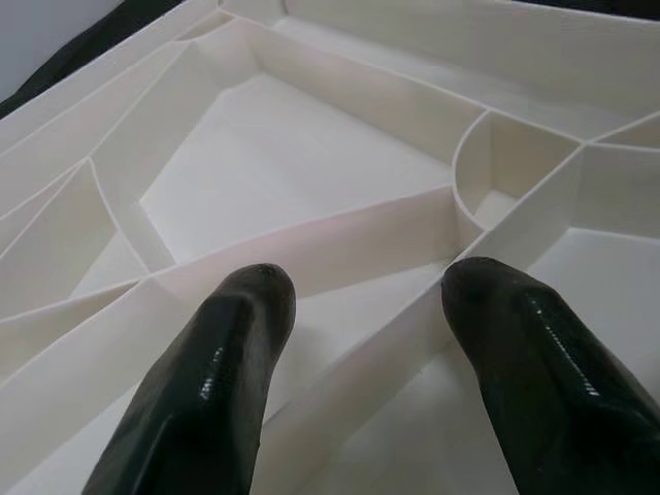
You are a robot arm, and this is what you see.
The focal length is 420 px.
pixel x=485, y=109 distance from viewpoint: 5.0 inches
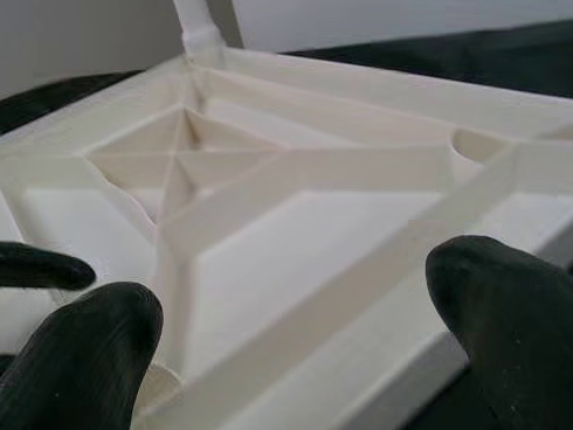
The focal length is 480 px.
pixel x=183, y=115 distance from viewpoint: 17.1 inches
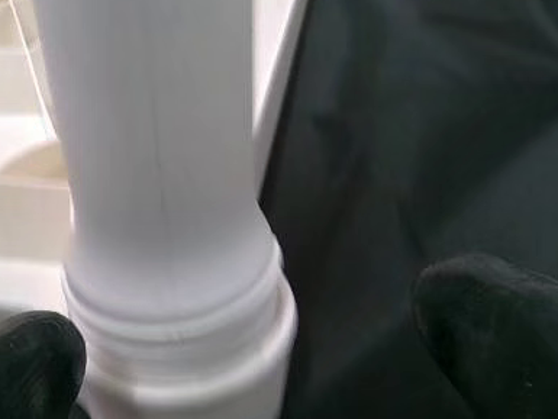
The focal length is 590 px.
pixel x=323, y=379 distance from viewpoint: 5.8 inches
